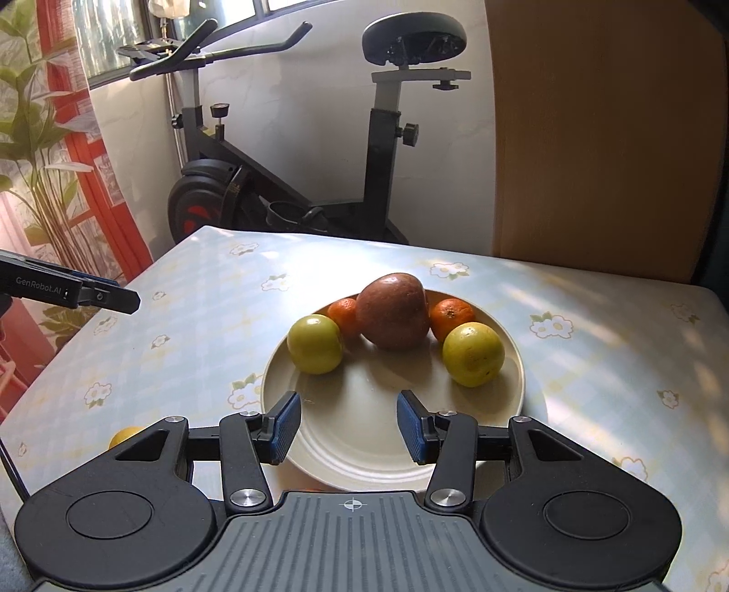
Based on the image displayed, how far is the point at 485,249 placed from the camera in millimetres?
1027

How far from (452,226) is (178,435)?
1.066m

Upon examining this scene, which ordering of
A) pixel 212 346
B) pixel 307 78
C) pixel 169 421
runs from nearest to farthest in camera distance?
pixel 169 421, pixel 212 346, pixel 307 78

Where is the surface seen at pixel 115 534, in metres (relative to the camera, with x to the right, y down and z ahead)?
(-0.040, 0.037, 0.039)

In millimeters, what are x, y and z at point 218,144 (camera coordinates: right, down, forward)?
(-370, -495, 817)

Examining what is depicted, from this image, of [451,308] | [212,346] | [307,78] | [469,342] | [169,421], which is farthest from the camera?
[307,78]

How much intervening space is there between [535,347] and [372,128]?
59.5 centimetres

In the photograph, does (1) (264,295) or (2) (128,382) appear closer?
(2) (128,382)

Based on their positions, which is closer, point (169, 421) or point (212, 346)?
point (169, 421)

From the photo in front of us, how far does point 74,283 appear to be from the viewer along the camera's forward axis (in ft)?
0.532

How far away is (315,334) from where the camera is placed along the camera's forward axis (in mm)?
258

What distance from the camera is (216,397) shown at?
0.929 feet

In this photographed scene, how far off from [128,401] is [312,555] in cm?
33.7

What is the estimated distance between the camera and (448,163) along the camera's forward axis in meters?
0.898

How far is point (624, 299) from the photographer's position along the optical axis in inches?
11.26

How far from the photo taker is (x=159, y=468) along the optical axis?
2.39 inches

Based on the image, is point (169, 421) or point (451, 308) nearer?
point (169, 421)

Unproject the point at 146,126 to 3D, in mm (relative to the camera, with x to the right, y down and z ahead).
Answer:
(-769, -729, 963)

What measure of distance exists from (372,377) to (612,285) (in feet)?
0.986

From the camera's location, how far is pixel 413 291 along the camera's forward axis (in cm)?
25.5

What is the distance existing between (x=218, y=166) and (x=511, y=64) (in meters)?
0.833

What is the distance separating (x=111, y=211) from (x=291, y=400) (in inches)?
33.81

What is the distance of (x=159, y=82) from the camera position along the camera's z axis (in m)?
0.934
